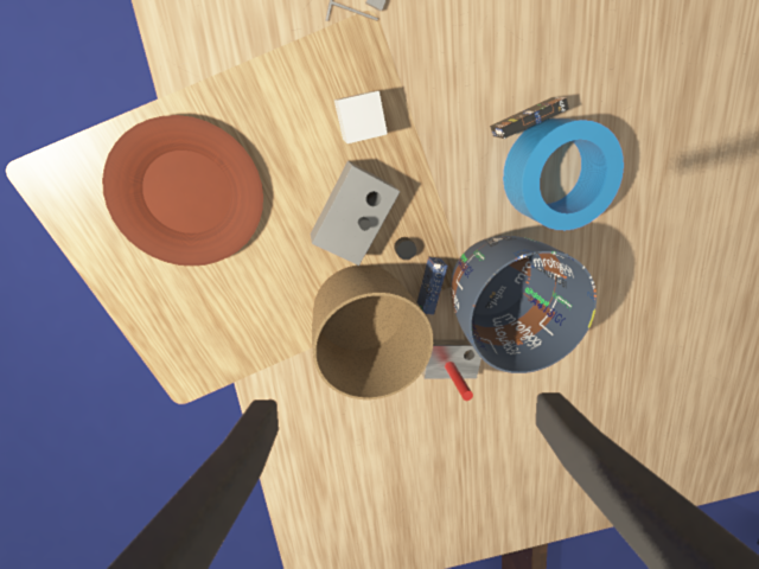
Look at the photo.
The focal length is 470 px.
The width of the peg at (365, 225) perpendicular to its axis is 1 centimeter.
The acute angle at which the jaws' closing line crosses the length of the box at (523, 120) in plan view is 22 degrees.
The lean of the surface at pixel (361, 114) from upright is 90 degrees.
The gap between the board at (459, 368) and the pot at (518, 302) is 3 centimeters.
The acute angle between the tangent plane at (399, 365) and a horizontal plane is 87 degrees.
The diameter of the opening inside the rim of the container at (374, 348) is 12 centimeters.
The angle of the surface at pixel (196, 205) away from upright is 90 degrees.
